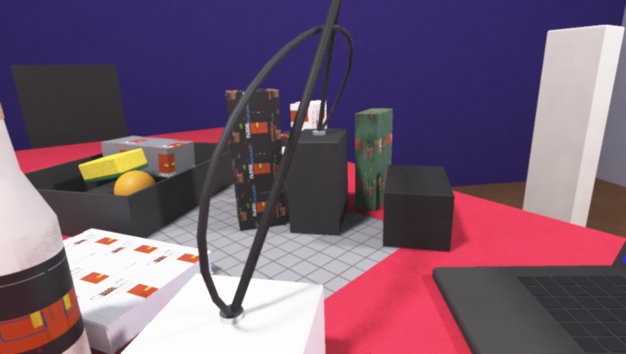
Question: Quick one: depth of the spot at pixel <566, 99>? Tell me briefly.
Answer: I'd estimate 49.5 in.

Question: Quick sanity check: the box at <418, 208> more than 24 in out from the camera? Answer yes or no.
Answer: No

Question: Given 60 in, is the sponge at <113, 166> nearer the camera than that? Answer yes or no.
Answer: Yes

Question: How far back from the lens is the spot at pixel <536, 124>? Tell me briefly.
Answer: The spot at pixel <536, 124> sits about 53.3 in away.

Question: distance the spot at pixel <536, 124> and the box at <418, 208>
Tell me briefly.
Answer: Around 45.4 in.

